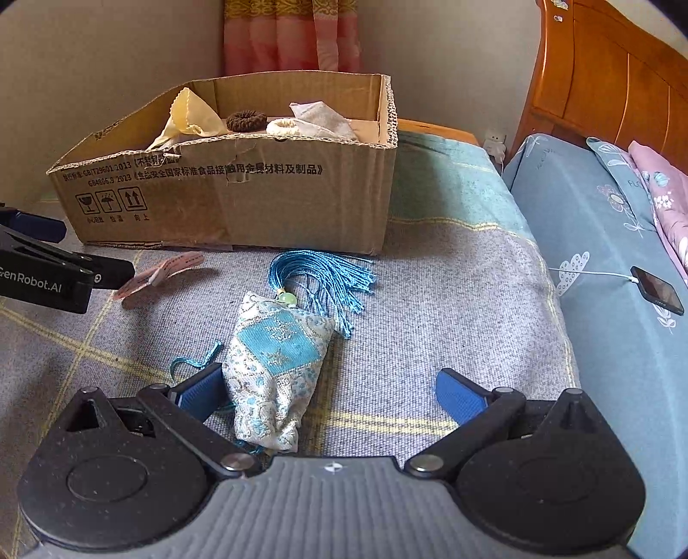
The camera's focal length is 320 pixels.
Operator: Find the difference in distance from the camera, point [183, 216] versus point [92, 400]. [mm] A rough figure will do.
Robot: 116 millimetres
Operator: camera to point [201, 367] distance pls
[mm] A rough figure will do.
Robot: 154 millimetres
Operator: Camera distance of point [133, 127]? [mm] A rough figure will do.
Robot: 244 millimetres
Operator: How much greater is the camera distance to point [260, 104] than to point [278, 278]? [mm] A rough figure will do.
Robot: 155 millimetres
